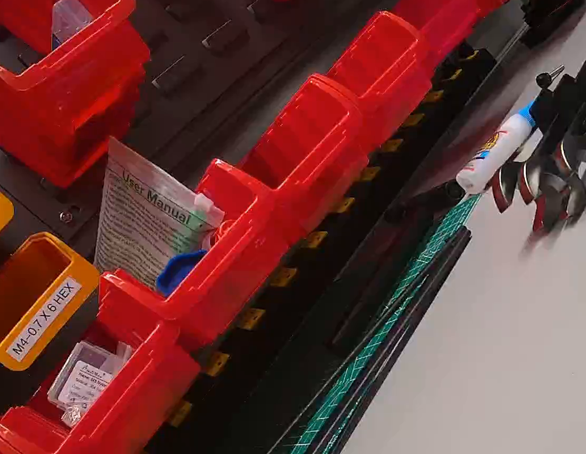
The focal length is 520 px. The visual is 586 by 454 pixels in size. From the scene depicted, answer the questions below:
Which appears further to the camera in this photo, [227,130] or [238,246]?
[227,130]

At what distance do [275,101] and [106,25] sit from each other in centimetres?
25.0

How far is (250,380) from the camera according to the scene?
1.807 feet

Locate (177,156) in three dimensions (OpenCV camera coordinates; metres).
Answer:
(-0.112, -0.068, 0.539)

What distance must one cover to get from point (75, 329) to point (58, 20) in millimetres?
240

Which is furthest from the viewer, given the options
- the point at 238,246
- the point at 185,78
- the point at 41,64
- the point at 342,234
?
the point at 342,234

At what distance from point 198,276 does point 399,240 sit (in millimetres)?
182

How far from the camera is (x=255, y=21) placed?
610 mm

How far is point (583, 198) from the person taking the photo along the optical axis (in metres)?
0.238

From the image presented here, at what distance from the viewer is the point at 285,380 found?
0.462 metres

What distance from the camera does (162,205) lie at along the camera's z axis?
0.385m

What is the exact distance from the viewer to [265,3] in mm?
621

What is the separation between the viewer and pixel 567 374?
160 mm

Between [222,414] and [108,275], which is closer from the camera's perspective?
[108,275]

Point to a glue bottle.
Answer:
(492, 156)

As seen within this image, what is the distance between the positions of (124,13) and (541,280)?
0.321m

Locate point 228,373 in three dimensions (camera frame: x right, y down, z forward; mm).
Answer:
(-73, 151, 547)

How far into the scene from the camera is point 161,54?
1.838ft
